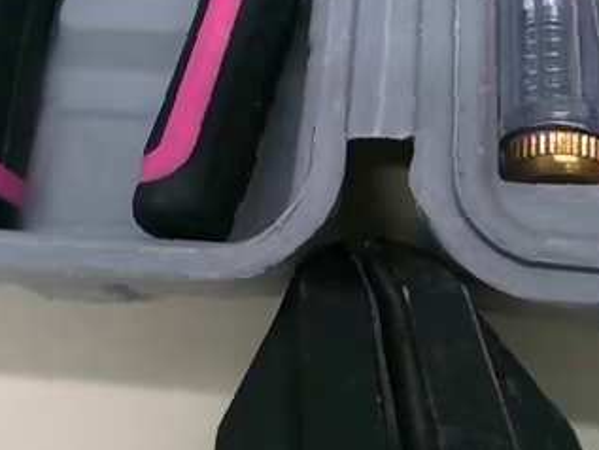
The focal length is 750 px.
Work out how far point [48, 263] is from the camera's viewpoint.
The depth is 8.3 centimeters.

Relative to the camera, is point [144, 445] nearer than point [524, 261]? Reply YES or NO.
NO

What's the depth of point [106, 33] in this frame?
I'd say 10.9 centimeters.

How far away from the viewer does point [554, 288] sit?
7.2 centimeters or so.

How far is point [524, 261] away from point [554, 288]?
That's roughly 0.4 centimeters.

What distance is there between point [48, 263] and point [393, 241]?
About 4.0 centimeters, straight-line.

